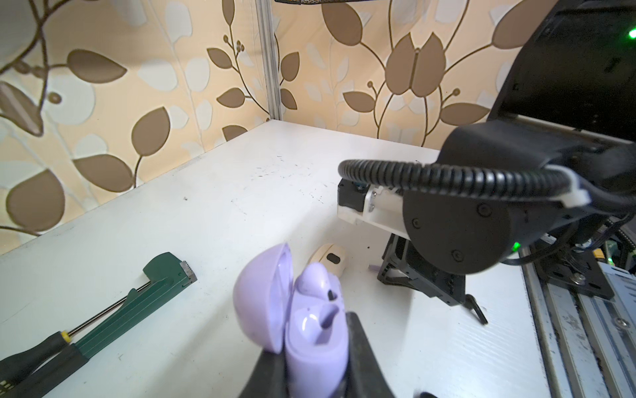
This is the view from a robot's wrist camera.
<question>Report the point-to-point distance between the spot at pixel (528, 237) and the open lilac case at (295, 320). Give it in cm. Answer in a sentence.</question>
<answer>Taking depth into account, the spot at pixel (528, 237) and the open lilac case at (295, 320) are 11.0 cm apart.</answer>
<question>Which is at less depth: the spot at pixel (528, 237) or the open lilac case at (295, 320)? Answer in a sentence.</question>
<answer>Of the open lilac case at (295, 320) and the spot at pixel (528, 237), the one nearer the lens is the open lilac case at (295, 320).</answer>
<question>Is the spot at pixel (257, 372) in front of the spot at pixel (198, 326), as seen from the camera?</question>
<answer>Yes.</answer>
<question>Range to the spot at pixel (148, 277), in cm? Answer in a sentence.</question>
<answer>In camera coordinates, the spot at pixel (148, 277) has a depth of 27.7 cm.</answer>
